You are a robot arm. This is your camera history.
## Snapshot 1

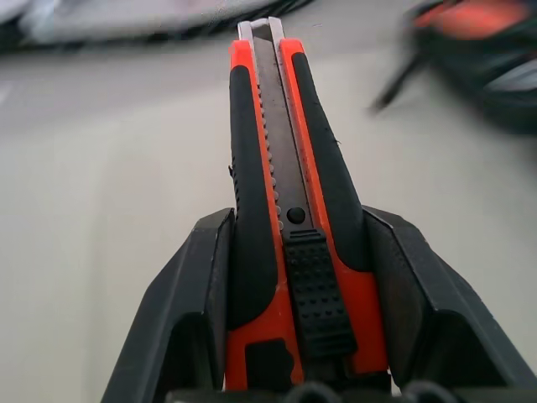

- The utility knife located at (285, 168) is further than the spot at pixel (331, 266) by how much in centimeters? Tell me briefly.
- Close to 2.4 centimetres.
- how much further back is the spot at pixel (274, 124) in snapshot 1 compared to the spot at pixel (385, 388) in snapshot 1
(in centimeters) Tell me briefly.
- The gap is 4.4 centimetres.
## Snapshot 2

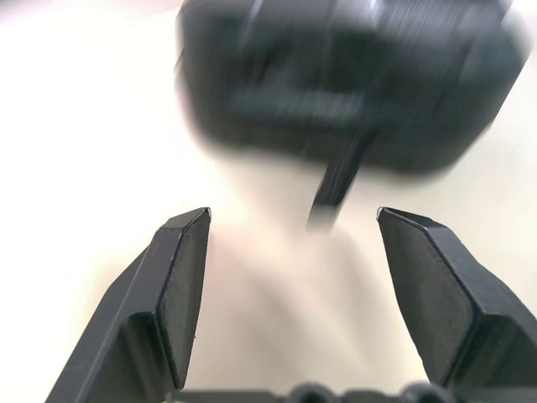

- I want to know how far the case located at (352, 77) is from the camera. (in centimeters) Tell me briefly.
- Roughly 11.6 centimetres from the viewpoint.
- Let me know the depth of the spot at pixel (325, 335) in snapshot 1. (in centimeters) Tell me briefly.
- Somewhere near 7.0 centimetres.
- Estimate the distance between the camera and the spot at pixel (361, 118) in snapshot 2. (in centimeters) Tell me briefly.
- I'd say 11.9 centimetres.
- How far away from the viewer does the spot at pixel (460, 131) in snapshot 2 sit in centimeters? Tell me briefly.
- I'd estimate 12.4 centimetres.
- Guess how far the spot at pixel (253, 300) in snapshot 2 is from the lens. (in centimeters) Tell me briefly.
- About 10.6 centimetres from the camera.
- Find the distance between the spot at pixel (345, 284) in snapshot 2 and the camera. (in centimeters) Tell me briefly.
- Estimated at 10.9 centimetres.
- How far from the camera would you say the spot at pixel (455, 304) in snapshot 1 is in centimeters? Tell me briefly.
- It's about 5.9 centimetres away.
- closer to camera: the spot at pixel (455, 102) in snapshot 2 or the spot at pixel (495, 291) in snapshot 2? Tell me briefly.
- The spot at pixel (495, 291) in snapshot 2, I think.
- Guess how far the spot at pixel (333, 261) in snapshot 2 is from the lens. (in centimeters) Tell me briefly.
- 11.4 centimetres.
